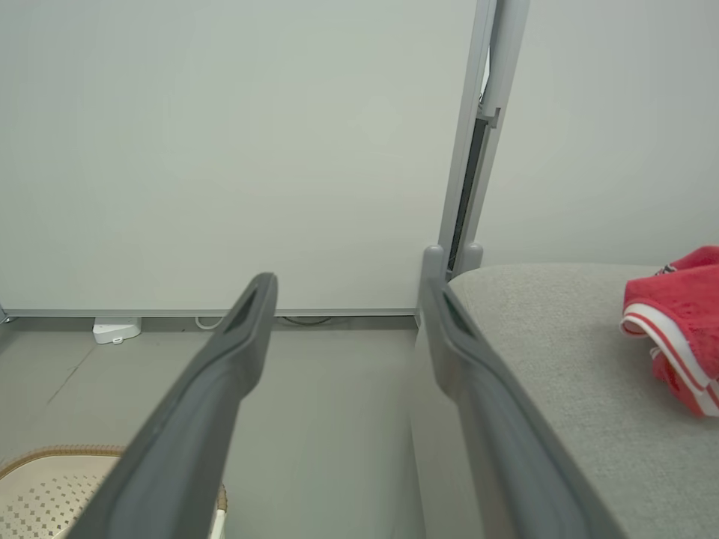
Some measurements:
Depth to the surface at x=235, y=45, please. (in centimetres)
Its depth is about 53.1cm.

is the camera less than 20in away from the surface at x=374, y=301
No.

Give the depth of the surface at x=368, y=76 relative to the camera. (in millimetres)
It's about 566mm away.

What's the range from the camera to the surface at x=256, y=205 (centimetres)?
Estimated at 66.8cm.

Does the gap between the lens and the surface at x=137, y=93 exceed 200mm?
Yes.

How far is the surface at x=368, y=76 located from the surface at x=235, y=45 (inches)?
The distance is about 8.1in.

